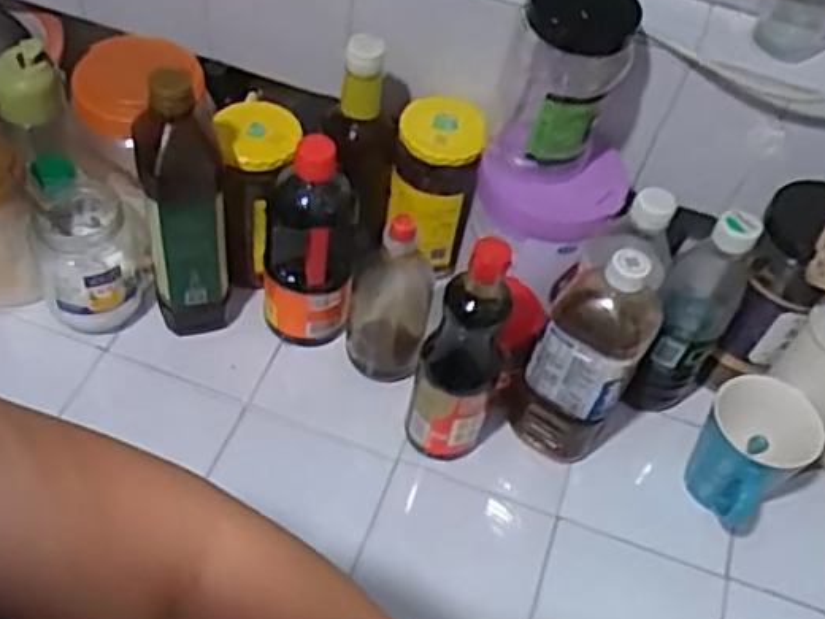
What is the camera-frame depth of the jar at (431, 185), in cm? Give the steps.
Edges: (475, 106), (435, 272)
True size across the line of sight ~ 16.4 cm
Size in the image = sqrt((475 - 435)**2 + (272 - 106)**2) = 171 px
Focal length ~ 890 px
Distance = focal length * true size / size in the image = 890 * 16.4 / 171 = 85.4 cm
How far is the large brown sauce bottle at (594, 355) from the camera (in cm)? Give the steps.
Edges: (643, 250), (533, 447)
True size across the line of sight ~ 18.9 cm
Size in the image = sqrt((643 - 533)**2 + (447 - 250)**2) = 226 px
Distance = focal length * true size / size in the image = 890 * 18.9 / 226 = 74.4 cm
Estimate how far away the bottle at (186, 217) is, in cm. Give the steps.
Edges: (163, 68), (204, 333)
True size across the line of sight ~ 23.5 cm
Size in the image = sqrt((204 - 163)**2 + (333 - 68)**2) = 268 px
Distance = focal length * true size / size in the image = 890 * 23.5 / 268 = 78.0 cm
